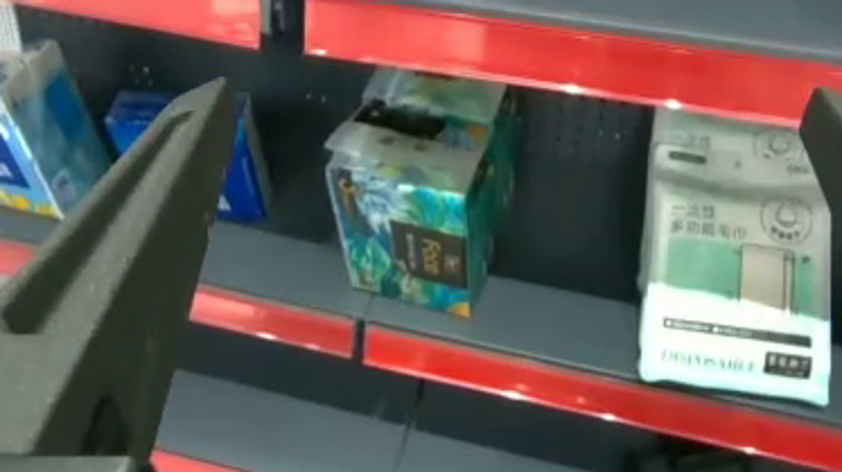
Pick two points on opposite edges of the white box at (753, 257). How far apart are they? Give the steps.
True size ≈ 17.6 cm
Edges: (642, 253), (829, 260)
Size in pixels = √((829 - 642)² + (260 - 253)²) = 187 px
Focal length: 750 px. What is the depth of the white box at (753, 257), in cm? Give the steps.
Depth = focal length × true size / size in pixels = 750 × 17.6 / 187 = 70.6 cm
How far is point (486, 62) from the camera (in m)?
0.475
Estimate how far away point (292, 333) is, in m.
0.748
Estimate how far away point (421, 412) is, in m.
1.016
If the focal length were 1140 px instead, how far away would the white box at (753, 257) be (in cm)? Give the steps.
Depth = focal length × true size / size in pixels = 1140 × 17.6 / 187 = 107.3 cm
